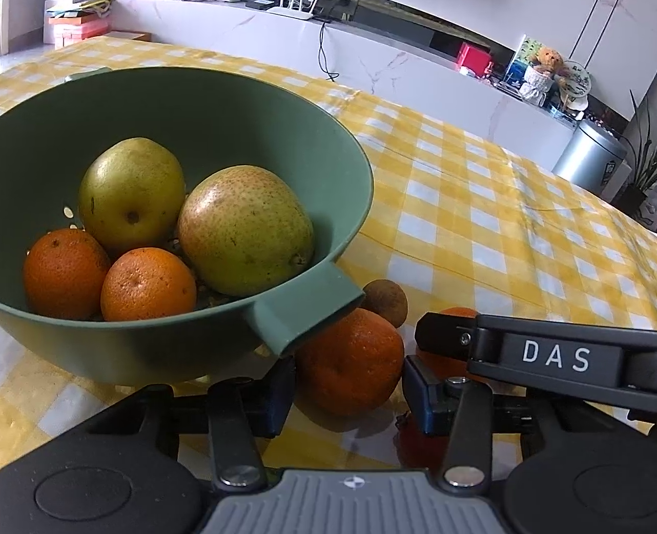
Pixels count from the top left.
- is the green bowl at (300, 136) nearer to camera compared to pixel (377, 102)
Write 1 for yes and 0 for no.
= 1
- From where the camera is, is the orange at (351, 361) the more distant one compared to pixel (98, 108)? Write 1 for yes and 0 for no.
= 0
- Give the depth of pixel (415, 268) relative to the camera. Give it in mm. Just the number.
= 253
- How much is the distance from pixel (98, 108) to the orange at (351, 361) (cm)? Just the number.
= 20.7
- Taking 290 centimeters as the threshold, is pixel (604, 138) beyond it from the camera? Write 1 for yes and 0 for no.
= 0
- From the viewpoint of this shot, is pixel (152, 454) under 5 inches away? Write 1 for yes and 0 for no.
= 1
